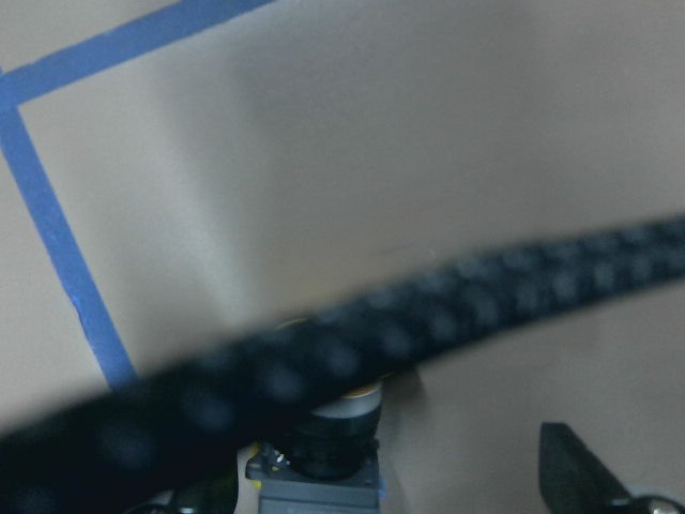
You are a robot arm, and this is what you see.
Would the spot at x=77, y=473 be farther from the viewpoint than the spot at x=391, y=410? Write 1 for yes and 0 for no.
0
distance from camera to the spot at x=670, y=59?
Depth: 152mm.
Looking at this photo, what's the depth of the spot at x=252, y=397?
The spot at x=252, y=397 sits about 143mm away.
Work out how far the spot at x=457, y=329 is from the camera's viewpoint.
Close to 162mm.
